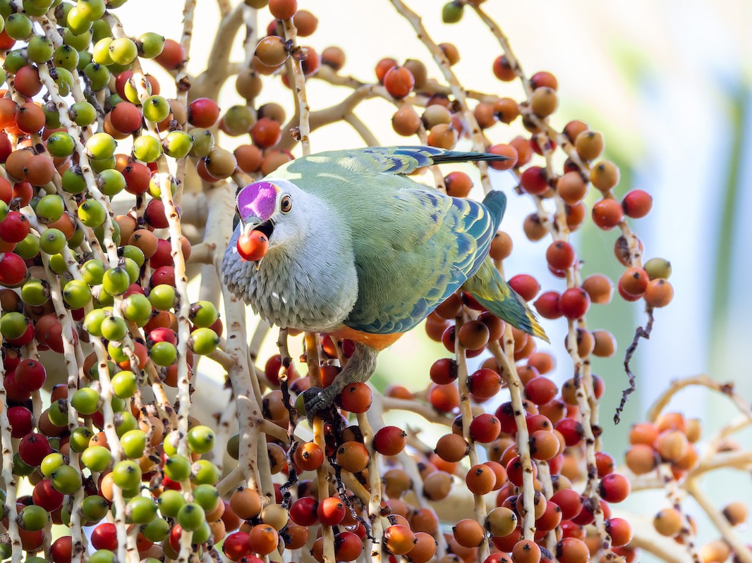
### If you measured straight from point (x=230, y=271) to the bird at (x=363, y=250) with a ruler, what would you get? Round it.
3 in

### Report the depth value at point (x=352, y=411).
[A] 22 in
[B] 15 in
A

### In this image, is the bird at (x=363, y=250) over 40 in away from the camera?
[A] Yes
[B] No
B

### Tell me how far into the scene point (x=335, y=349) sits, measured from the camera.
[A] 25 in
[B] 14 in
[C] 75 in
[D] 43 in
A

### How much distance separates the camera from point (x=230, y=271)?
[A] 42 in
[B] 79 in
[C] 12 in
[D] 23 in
D

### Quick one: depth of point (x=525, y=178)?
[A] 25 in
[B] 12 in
A

